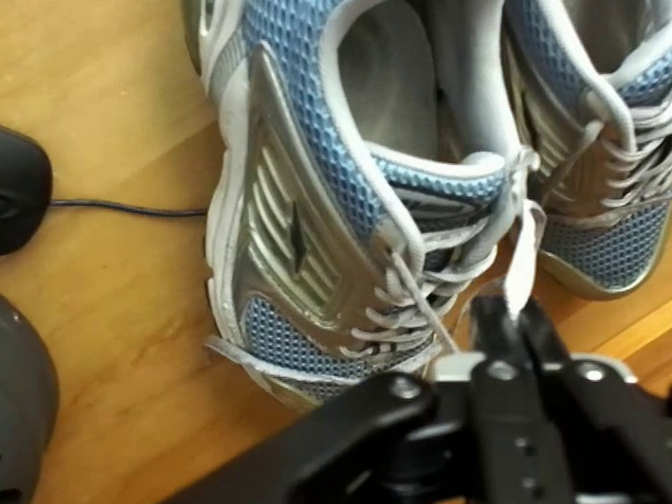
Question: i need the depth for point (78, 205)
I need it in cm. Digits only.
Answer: 31.9

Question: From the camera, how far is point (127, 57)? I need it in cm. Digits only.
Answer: 29.4

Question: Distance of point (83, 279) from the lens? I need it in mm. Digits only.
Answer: 339

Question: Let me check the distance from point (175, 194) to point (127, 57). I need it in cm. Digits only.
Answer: 6.5

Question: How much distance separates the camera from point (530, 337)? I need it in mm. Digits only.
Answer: 143

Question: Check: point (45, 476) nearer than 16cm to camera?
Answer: No.

